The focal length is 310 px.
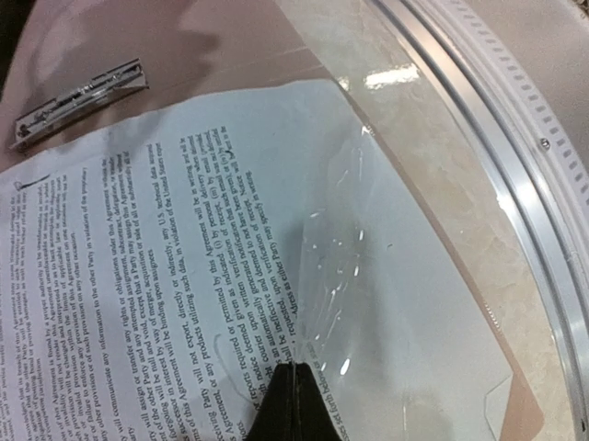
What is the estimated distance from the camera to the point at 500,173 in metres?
0.174

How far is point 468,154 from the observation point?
17.4 centimetres

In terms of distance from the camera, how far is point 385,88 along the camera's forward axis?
18.2 cm

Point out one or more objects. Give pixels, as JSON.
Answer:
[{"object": "lifted clear plastic sleeve", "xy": [368, 276]}]

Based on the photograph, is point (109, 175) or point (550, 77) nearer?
point (109, 175)

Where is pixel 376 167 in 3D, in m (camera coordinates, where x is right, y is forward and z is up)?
(0.043, 0.155, 0.025)

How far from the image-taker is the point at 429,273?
0.449 feet

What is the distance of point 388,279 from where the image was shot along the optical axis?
135 millimetres

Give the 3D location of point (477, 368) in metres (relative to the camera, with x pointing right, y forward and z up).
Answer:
(0.091, 0.123, -0.076)

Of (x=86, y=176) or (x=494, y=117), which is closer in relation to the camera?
(x=86, y=176)

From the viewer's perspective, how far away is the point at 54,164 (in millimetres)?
143

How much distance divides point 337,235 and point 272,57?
12.0cm

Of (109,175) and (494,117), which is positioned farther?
(494,117)

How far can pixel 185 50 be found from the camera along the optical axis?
17.6 centimetres

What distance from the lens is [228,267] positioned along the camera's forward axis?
12.8 cm

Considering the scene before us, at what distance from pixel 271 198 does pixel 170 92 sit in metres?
0.093

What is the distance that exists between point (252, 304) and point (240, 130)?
88mm

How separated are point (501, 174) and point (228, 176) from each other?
0.558 ft
